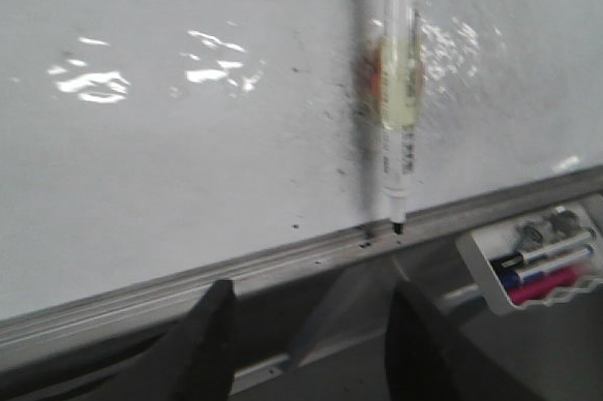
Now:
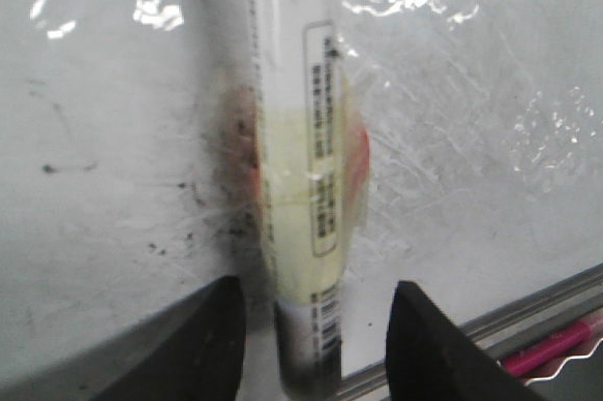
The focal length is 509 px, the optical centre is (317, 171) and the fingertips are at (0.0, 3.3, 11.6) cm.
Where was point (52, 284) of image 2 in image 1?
[289, 124]
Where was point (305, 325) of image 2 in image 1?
[399, 142]
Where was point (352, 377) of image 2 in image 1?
[412, 213]
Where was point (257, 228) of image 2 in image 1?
[370, 111]
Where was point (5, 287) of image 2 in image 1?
[273, 121]
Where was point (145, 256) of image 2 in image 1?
[323, 118]
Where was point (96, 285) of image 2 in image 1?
[304, 128]
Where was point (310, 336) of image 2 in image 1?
[401, 149]
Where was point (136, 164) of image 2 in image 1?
[325, 72]
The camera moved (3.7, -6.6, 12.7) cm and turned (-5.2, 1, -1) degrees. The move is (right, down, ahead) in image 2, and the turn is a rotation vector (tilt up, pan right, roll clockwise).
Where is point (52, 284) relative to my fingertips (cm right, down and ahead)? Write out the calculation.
Same point in image 1: (289, 124)
Lens distortion: small
With the camera's turn undone = (289, 124) rotated by (5.2, -1, 1) degrees = (281, 76)
Disparity in x = 281 − 52 = 229 px
Pixels from centre = 281 − 317 = -36 px
Depth = (focal length × move right − pixels from centre × move ahead) / disparity = (509 × 3.7 − (-36) × 12.7) / 229 = (1883.3 − (-457.2)) / 229 = 2340.5 / 229 = 10.2 cm
Right of the camera = (x − centre x) × depth / focal length = (52 − 317) × 10.2 / 509 = -5.3 cm
Down from the camera = (y − centre y) × depth / focal length = (284 − 171) × 10.2 / 509 = 2.3 cm
From the fingertips = (right, down, depth) − fingertips = (-5.3, 2.3, 10.2) − (0.0, 3.3, 11.6) = (-5.3, -1.0, -1.4) cm
Between the fingers? no
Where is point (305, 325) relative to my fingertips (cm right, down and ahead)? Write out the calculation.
Same point in image 1: (399, 142)
Lens distortion: small
With the camera's turn undone = (399, 142) rotated by (5.2, -1, 1) degrees = (392, 97)
Disparity in y = 97 − 325 = -228 px
Pixels from centre = 97 − 171 = -74 px
Depth = (focal length × move down − pixels from centre × move ahead) / disparity = (509 × (-6.6) − (-74) × 12.7) / (-228) = (-3359.4 − (-939.8)) / (-228) = -2419.6 / (-228) = 10.6 cm
Right of the camera = (x − centre x) × depth / focal length = (305 − 317) × 10.6 / 509 = -0.2 cm
Down from the camera = (y − centre y) × depth / focal length = (325 − 171) × 10.6 / 509 = 3.2 cm
From the fingertips = (right, down, depth) − fingertips = (-0.2, 3.2, 10.6) − (0.0, 3.3, 11.6) = (-0.2, -0.1, -1.0) cm
Between the fingers? yes
